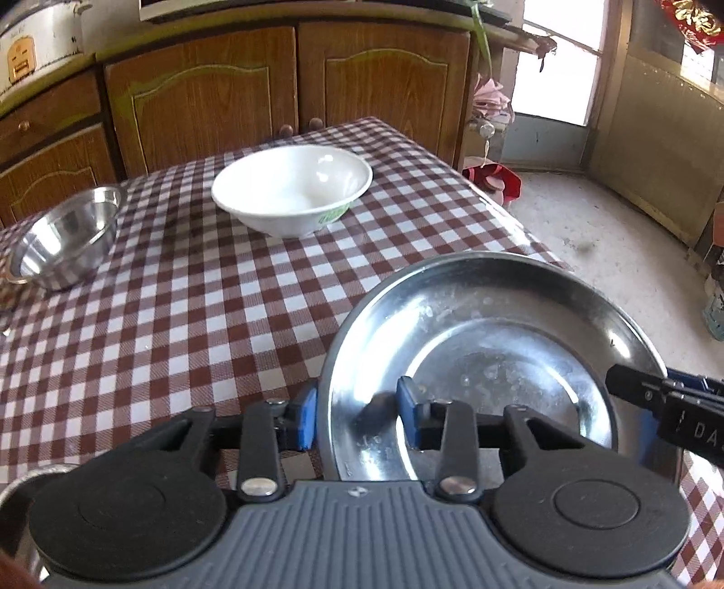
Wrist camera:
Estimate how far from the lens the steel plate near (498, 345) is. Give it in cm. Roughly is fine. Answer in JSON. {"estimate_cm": 19}
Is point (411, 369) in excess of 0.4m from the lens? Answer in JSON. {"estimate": false}
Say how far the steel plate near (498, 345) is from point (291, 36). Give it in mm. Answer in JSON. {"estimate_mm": 611}
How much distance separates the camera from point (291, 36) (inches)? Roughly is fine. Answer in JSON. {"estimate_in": 18}
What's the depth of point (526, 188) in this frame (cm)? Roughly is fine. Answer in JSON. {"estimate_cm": 141}
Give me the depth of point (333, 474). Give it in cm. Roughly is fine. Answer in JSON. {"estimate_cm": 11}
